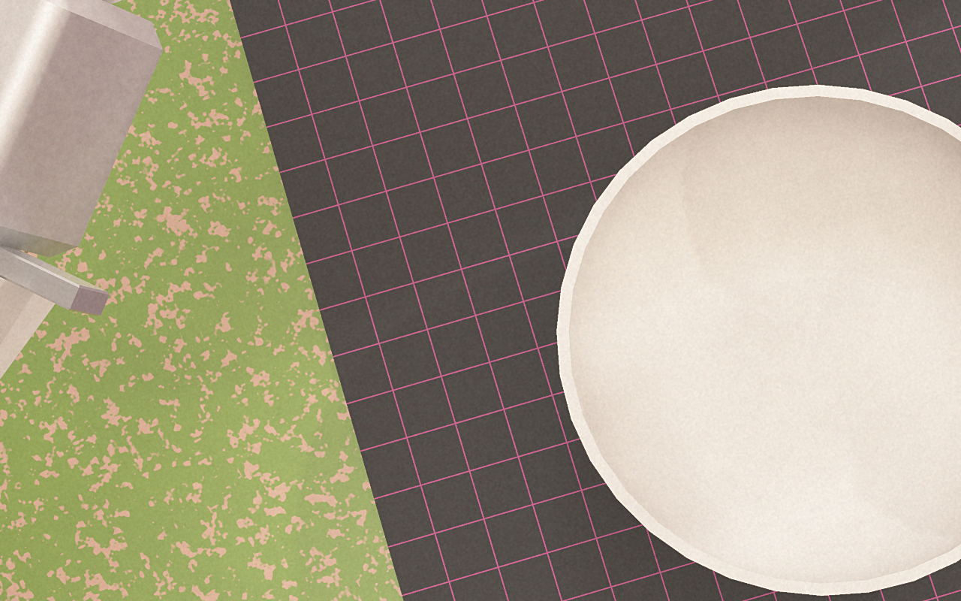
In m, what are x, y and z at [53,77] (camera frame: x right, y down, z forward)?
(-0.093, -0.049, 0.700)

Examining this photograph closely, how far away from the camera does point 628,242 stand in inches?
32.27

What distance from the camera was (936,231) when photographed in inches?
32.54

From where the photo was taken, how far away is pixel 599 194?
2.767 ft

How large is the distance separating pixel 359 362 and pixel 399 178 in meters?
0.051

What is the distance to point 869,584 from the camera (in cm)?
77.8

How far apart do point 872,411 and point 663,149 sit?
8.7cm

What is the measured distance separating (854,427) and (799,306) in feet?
0.114

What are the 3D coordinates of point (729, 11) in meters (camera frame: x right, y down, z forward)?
(0.066, -0.077, 0.856)

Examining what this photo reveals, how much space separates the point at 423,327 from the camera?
0.835 metres

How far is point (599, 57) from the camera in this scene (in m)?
0.853

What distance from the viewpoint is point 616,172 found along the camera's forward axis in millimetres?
845

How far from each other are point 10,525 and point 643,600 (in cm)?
16.4

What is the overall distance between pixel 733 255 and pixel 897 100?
0.061 meters

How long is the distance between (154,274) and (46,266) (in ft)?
0.411

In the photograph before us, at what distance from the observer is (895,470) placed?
2.686 ft

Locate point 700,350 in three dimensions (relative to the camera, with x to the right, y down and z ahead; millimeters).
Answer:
(57, 13, 828)

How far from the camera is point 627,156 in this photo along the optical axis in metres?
0.846
